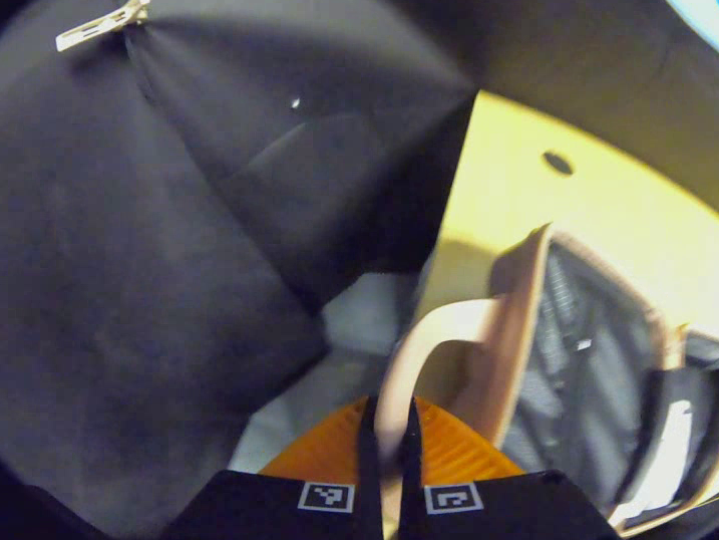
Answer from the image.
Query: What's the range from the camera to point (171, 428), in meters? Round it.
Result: Depth: 0.54 m.
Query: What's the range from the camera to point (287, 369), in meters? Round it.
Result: Depth: 0.83 m.
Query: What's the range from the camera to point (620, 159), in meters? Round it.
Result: Depth: 0.40 m.
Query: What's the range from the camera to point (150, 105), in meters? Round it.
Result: Depth: 0.23 m.
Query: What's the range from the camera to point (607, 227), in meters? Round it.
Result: Depth: 0.34 m.
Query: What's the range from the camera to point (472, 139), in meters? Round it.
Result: Depth: 0.40 m.
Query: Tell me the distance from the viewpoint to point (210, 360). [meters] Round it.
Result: 0.55 m.
